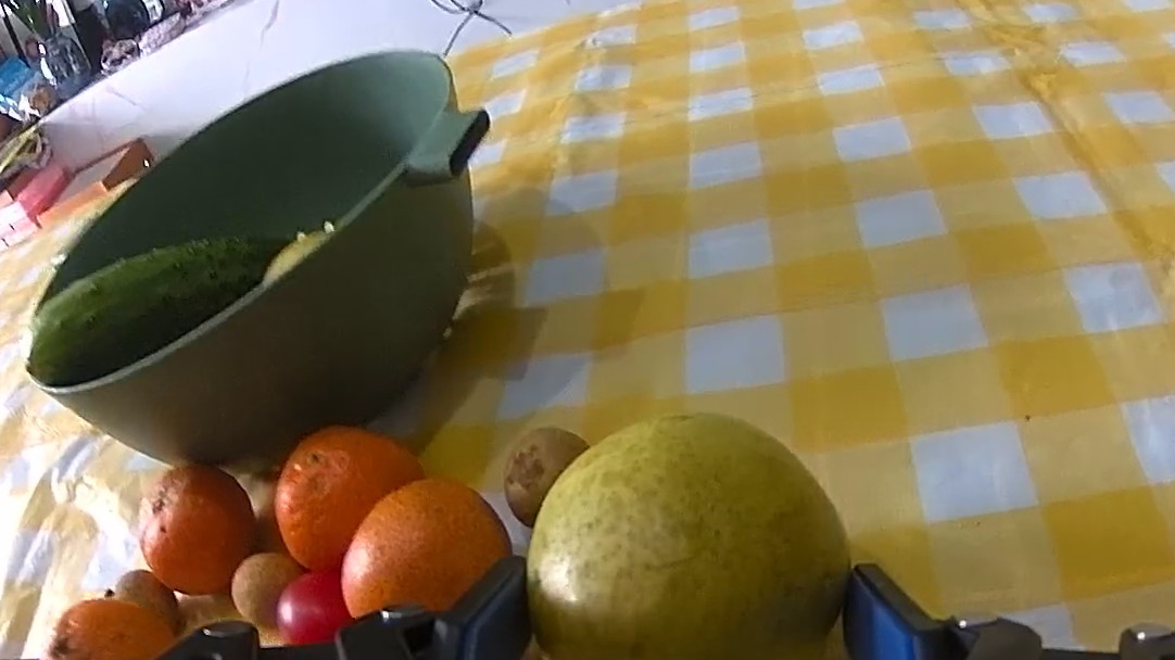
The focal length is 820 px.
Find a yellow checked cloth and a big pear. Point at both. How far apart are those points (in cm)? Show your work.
Yellow checked cloth: pixel (1083, 261), depth ≈ 24.2 cm
Big pear: pixel (683, 572), depth ≈ 11.7 cm
Offset across the image ≈ 14.6 cm
Depth offset = 24.2 - 11.7 = 12.5 cm
Distance = √(offset across the image² + depth offset²) = √(14.6² + 12.5²) = 19.2 cm
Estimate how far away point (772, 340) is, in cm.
25.1
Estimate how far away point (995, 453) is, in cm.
20.4
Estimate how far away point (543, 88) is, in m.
0.417
